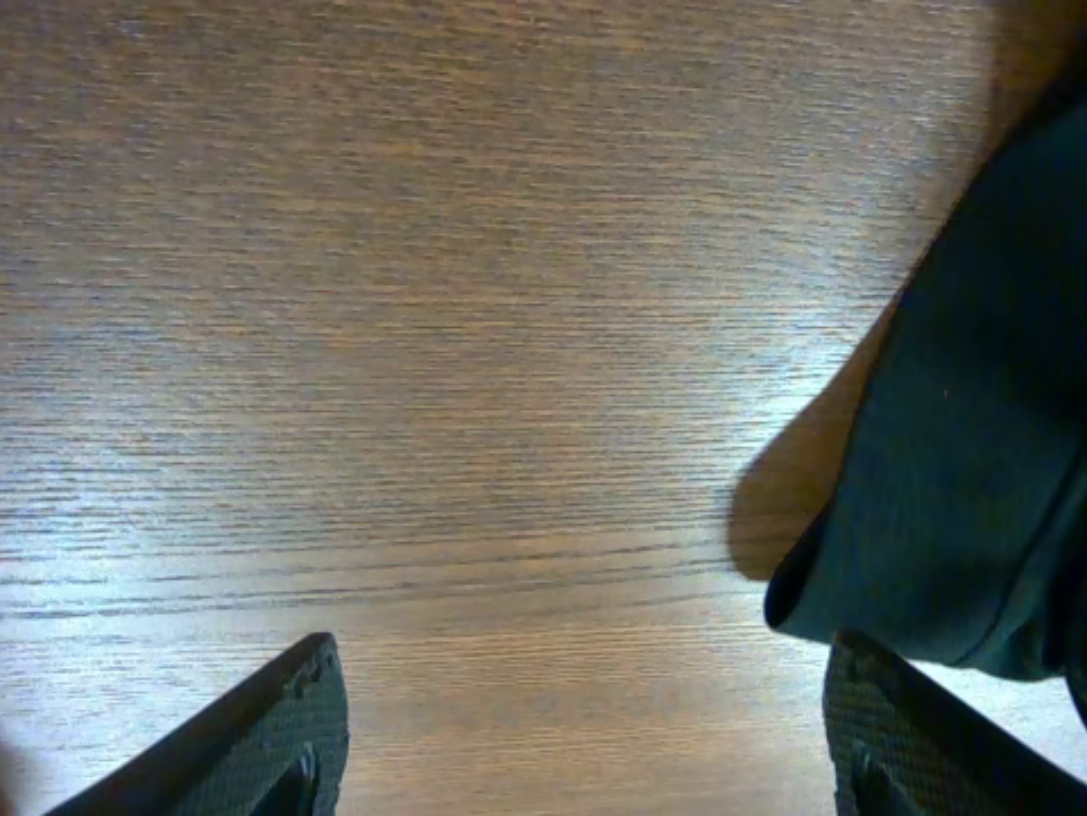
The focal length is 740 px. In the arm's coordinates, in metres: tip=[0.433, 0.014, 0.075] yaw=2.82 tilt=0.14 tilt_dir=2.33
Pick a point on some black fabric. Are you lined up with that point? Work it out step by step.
Black fabric: at (1065, 524)
Where the gripper would land: (540, 374)
Gap right in the picture ≈ 0.148 m
Gap up in the picture ≈ -0.054 m
Picture right, in the arm's axes = (cos(yaw), sin(yaw)) = (cos(2.82), sin(2.82)) = (-0.949, 0.316)
Picture up, in the arm's axes = (-sin(yaw), cos(yaw)) = (-0.316, -0.949)
Move = gap right × picture right + gap up × picture up = 0.148 × (-0.949, 0.316) + (-0.054) × (-0.316, -0.949) = (-0.123, 0.098) m
Goal = tip + move = (0.433, 0.014) + (-0.123, 0.098) = (0.310, 0.112) m
Distance to move = √((-0.123)² + 0.098²) = 0.157 m
Lined up (within 0.02 m)? 0.157 ≥ 0.02, so no
